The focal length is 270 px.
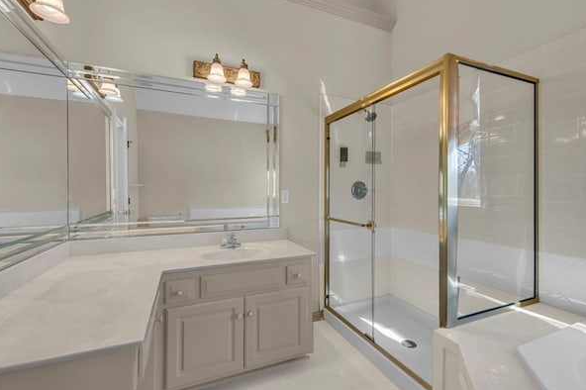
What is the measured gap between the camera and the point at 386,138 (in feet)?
8.03

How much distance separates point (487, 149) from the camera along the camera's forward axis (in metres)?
1.63

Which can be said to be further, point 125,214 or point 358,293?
point 358,293

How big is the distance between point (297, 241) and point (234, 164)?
84 centimetres

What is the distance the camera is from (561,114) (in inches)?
56.9

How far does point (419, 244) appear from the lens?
2356 millimetres

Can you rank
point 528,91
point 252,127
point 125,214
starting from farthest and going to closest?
point 252,127, point 125,214, point 528,91

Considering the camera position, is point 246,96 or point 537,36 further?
point 246,96

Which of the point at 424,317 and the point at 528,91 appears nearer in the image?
the point at 528,91

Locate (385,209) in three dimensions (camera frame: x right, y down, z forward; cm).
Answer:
(88, 14, 255)

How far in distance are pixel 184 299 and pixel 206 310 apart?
0.14 meters

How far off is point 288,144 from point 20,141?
63.3 inches

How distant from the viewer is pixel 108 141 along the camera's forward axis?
179 cm

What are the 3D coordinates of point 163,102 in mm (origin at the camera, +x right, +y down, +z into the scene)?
(-925, -664, 1932)

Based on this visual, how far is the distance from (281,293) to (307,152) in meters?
1.21

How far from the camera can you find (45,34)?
1.53 metres

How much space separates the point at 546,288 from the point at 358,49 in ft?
7.59

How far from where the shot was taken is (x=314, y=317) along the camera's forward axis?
2.41 m

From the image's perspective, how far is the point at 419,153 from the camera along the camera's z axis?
2283mm

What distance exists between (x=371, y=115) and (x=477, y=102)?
0.78m

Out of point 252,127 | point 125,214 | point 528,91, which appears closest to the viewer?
point 528,91

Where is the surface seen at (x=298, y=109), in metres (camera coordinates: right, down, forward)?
(0.05, -0.74, 2.32)

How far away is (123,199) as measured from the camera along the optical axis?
1849mm
